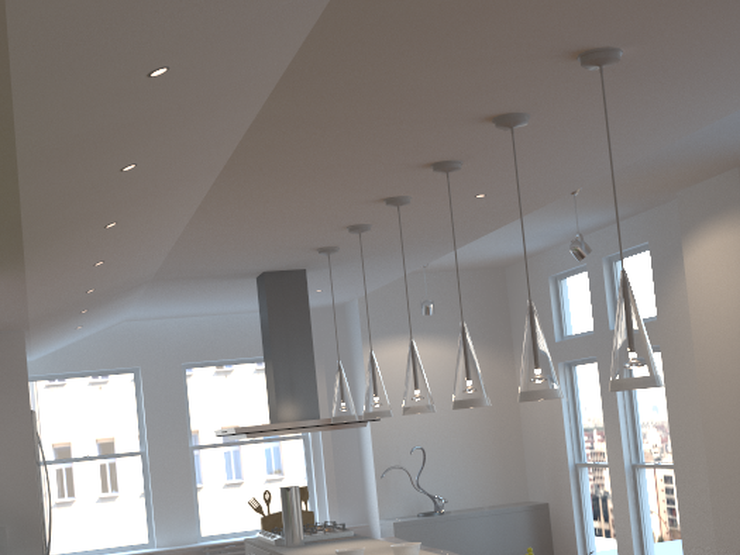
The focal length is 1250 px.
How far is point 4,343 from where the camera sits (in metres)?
7.49

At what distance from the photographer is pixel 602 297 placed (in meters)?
8.78

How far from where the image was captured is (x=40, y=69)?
2.57 m

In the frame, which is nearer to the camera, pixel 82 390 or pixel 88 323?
pixel 88 323

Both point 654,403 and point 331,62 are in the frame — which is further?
point 654,403

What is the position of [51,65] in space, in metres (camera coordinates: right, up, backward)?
(-0.64, 0.42, -2.57)

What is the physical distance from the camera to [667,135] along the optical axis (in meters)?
4.92

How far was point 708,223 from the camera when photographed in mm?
7113

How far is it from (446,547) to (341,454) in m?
1.30

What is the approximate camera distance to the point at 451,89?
3.93 meters

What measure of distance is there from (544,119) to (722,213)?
287 centimetres

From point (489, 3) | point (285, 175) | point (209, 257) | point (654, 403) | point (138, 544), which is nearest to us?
point (489, 3)

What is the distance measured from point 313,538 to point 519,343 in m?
3.35

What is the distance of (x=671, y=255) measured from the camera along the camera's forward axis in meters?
7.79

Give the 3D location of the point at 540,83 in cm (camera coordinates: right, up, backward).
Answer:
(54, 61, -396)

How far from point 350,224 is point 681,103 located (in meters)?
2.33

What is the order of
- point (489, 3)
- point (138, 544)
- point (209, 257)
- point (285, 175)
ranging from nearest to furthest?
1. point (489, 3)
2. point (285, 175)
3. point (209, 257)
4. point (138, 544)

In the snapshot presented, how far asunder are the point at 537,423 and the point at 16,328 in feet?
14.6

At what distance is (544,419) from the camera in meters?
9.92

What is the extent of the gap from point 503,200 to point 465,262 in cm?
386

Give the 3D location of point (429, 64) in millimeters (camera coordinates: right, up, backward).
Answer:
(172, 612, -3627)

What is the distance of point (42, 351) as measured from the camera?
9508mm

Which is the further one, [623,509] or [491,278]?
[491,278]
